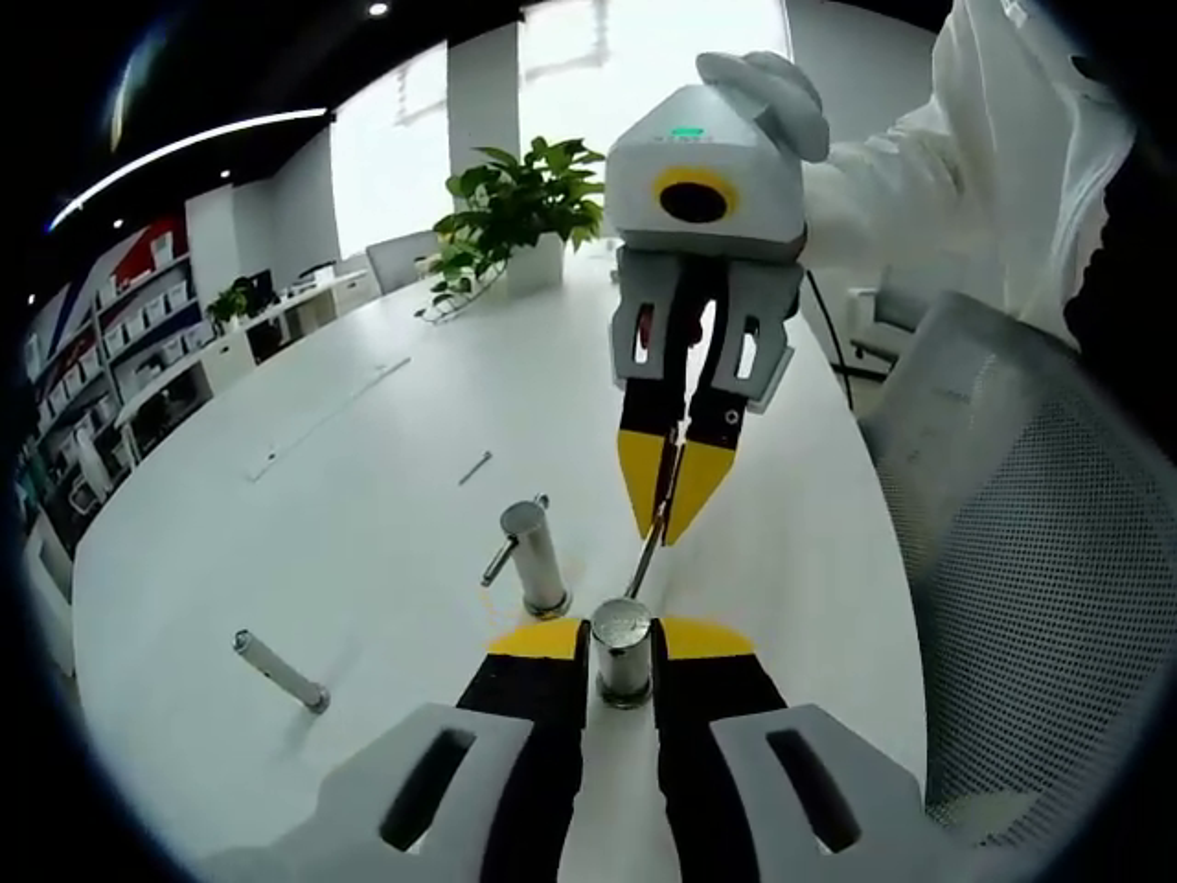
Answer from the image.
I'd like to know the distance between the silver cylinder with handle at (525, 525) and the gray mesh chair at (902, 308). around 214.0 cm
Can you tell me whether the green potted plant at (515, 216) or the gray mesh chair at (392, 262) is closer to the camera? the green potted plant
